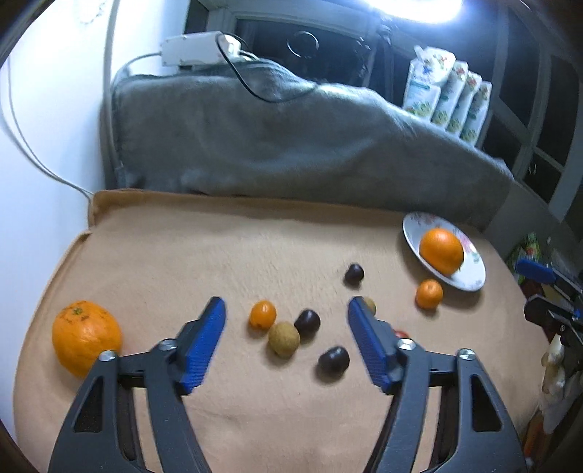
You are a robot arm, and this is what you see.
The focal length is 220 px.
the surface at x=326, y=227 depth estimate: 33 cm
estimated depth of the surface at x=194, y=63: 22 cm
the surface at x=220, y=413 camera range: 13 cm
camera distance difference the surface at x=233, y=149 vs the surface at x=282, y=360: 9 cm
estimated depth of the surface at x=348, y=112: 26 cm
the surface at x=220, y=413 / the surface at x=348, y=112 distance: 36 cm
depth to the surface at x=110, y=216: 26 cm
